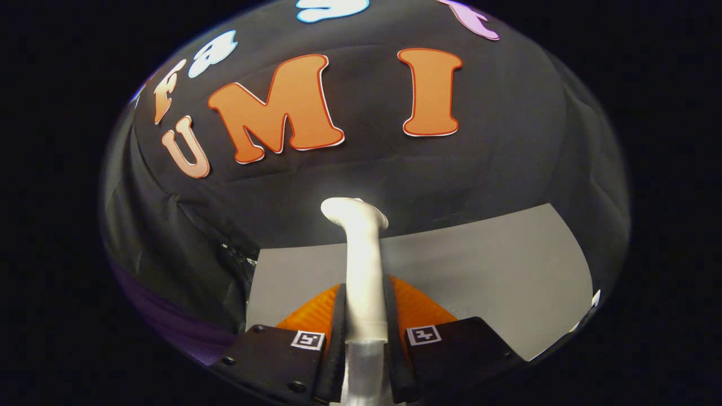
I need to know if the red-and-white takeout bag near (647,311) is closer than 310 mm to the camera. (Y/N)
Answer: This photo doesn't show any red-and-white takeout bag.
Is distance camera to the point at (351,74) smaller than 200 mm? (Y/N)
Answer: N.
Between the booth wall near (507,158) and the point at (342,298), how far is it in mm? No need to be exact.
Answer: Roughly 715 mm in a straight line.
The point at (249,257) nearer to the lens than the grey worktop near (496,270)? (Y/N)
Answer: N.
Depth to the point at (427,259), please. (in mm) No need to be exact.
Answer: Roughly 208 mm.
